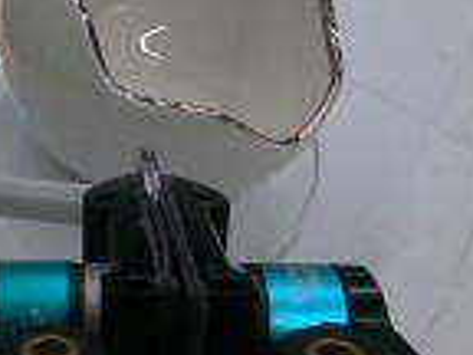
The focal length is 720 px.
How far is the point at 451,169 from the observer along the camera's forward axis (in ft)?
1.249

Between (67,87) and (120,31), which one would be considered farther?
(120,31)

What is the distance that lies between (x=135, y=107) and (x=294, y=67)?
10.6 cm

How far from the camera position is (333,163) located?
362mm

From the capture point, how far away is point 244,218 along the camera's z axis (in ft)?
1.012

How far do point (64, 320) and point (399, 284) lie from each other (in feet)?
0.854

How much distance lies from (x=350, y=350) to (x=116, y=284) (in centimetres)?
2.6

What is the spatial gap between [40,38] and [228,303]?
175 millimetres

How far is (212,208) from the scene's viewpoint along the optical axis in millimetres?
106

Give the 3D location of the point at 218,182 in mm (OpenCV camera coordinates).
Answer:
(-8, 2, 262)

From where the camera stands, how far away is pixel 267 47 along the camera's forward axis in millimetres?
325

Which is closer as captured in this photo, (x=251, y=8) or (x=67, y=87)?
(x=67, y=87)

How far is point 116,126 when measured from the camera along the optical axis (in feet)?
0.770

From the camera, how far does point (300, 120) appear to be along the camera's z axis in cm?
28.5

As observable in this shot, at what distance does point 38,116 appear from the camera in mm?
252

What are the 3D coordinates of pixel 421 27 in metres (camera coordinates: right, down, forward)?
(0.103, -0.086, 0.449)

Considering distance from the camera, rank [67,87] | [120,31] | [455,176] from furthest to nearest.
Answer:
1. [455,176]
2. [120,31]
3. [67,87]
